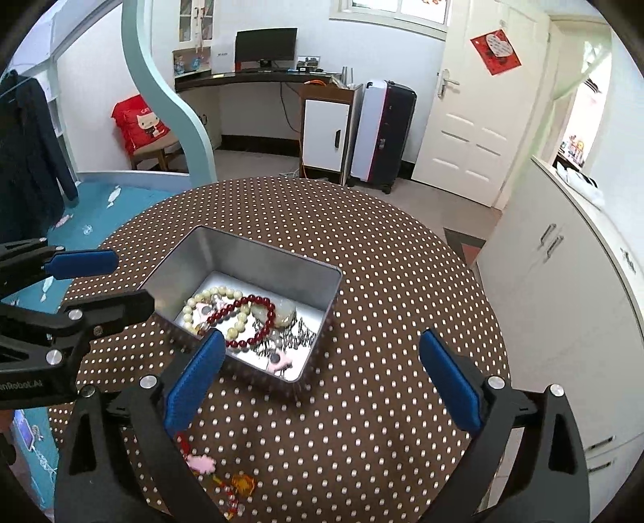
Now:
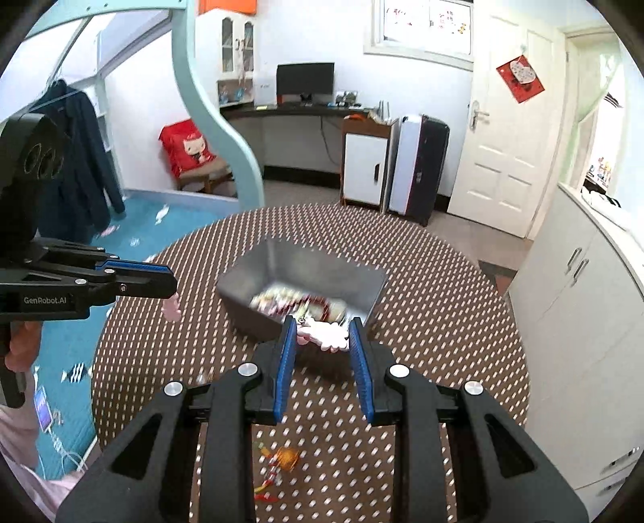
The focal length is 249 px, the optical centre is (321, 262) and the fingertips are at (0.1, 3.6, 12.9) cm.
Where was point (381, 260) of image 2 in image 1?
[339, 239]
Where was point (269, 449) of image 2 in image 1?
[222, 478]
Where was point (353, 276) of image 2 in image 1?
[305, 271]
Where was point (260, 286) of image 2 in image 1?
[198, 282]
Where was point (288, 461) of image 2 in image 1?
[245, 488]
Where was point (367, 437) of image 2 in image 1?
[329, 462]
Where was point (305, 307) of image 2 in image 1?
[246, 310]
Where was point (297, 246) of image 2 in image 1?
[241, 231]
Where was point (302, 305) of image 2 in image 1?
[243, 307]
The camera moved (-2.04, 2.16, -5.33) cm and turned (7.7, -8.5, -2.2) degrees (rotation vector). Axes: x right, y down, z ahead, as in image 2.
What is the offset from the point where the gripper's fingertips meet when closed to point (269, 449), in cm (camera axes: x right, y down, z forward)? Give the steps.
Same point in image 1: (222, 478)
Lens distortion: too large to triangulate
Depth by eye ≈ 16.7 cm
Right of the camera ≈ -4.5 cm
Down from the camera ≈ 16.2 cm
Offset = (right, down, depth) − fingertips = (-4.5, 16.2, 16.7) − (0.1, 3.6, 12.9) = (-4.6, 12.6, 3.8) cm
Between the fingers? no
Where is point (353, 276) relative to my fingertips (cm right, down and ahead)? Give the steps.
Same point in image 1: (305, 271)
Lens distortion: small
Corrected for the turn = (305, 271) rotated by (-7.7, 8.5, 2.2) degrees = (341, 305)
Disparity in y = 305 − 276 = 29 px
Pixels from centre = 305 − 262 = 43 px
Depth = (focal length × move down − pixels from centre × move ahead) ÷ disparity = (249 × 2.16 − 43 × (-5.33)) ÷ 29 = (537.84 − (-229.19)) ÷ 29 = 767.03 ÷ 29 = 26.4 cm
Right of the camera = (x − centre x) × depth ÷ focal length = (353 − 321) × 26.4 ÷ 249 = 3.4 cm
Down from the camera = (y − centre y) × depth ÷ focal length = (276 − 262) × 26.4 ÷ 249 = 1.5 cm
Offset = (right, down, depth) − fingertips = (3.4, 1.5, 26.4) − (0.1, 3.6, 12.9) = (3.3, -2.1, 13.5) cm
Between the fingers? no
